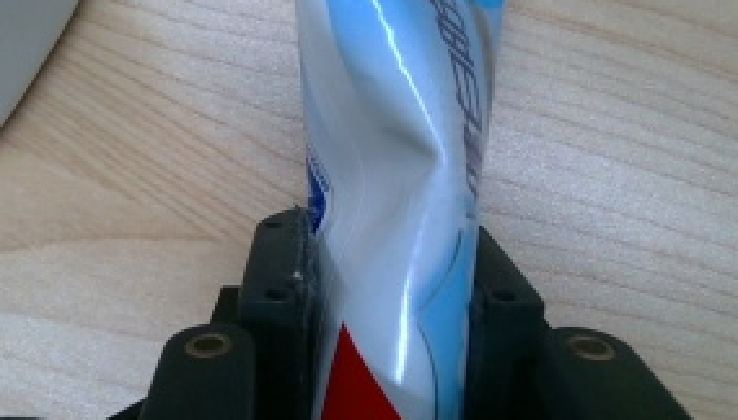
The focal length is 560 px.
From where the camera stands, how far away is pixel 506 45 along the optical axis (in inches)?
4.86

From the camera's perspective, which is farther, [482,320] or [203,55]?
[203,55]

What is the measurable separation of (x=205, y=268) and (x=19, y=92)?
2.17 inches

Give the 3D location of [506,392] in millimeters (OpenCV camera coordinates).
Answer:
(19, 25, 79)

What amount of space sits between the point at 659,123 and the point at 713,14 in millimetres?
26

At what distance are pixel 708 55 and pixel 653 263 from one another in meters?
0.045

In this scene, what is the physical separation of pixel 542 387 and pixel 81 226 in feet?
0.314

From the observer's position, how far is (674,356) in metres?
0.113

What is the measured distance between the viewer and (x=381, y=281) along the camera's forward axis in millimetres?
72

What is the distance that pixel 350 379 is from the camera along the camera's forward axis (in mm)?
71

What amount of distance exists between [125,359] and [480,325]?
75 mm

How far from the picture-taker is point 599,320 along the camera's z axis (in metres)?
0.113

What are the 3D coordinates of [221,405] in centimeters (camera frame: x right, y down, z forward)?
(-1.6, 2.2, 6.0)

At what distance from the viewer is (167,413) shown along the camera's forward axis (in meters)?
0.058

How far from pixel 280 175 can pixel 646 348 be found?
0.263 ft

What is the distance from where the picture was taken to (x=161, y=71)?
121 millimetres

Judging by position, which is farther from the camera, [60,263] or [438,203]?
[60,263]

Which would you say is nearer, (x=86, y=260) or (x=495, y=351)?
(x=495, y=351)

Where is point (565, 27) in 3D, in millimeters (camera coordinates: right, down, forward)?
(41, -38, 124)

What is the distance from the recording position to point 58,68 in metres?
0.121

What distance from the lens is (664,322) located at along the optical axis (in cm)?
11.4
